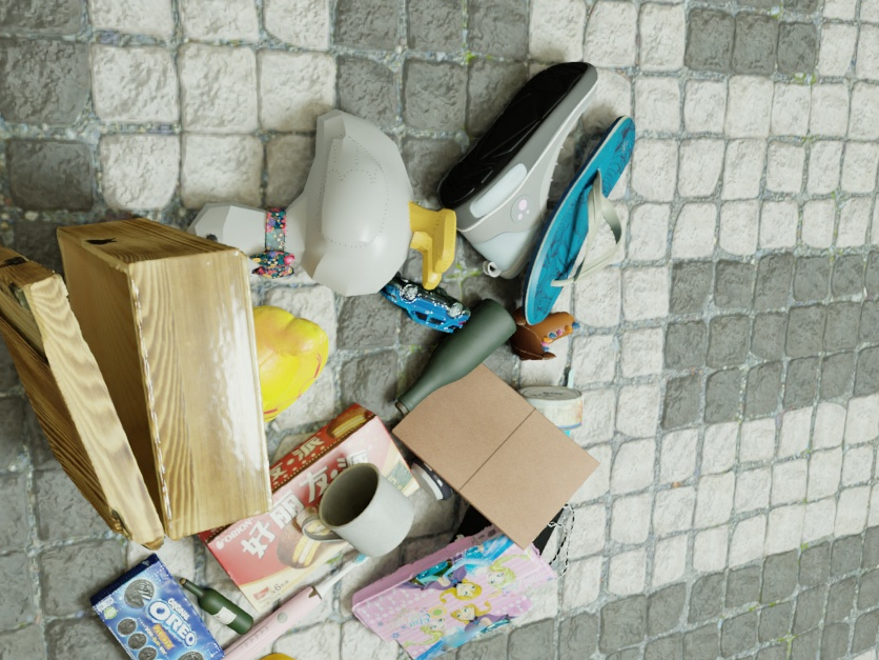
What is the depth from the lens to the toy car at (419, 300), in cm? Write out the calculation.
Opposite edges: (393, 277), (461, 327)
True size parallel to the image plane: about 9.8 cm
Size in pixels = sqrt((461 - 393)^2 + (327 - 277)^2) = 84 px
Focal length: about 960 px
Distance from the camera = focal length * true size / size in pixels = 960 * 9.8 / 84 = 112.0 cm
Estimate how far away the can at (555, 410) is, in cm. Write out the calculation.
Opposite edges: (530, 385), (579, 426)
True size parallel to the image plane: about 8.1 cm
Size in pixels = sqrt((579 - 530)^2 + (426 - 385)^2) = 64 px
Distance from the camera = focal length * true size / size in pixels = 960 * 8.1 / 64 = 121.5 cm
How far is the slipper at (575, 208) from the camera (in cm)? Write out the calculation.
Opposite edges: (624, 115), (528, 322)
True size parallel to the image plane: about 27.6 cm
Size in pixels = sqrt((624 - 528)^2 + (322 - 115)^2) = 228 px
Distance from the camera = focal length * true size / size in pixels = 960 * 27.6 / 228 = 116.2 cm
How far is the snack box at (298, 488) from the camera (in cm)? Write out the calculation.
Opposite edges: (226, 572), (393, 439)
True size parallel to the image plane: about 24.3 cm
Size in pixels = sqrt((393 - 226)^2 + (572 - 439)^2) = 213 px
Distance from the camera = focal length * true size / size in pixels = 960 * 24.3 / 213 = 109.5 cm
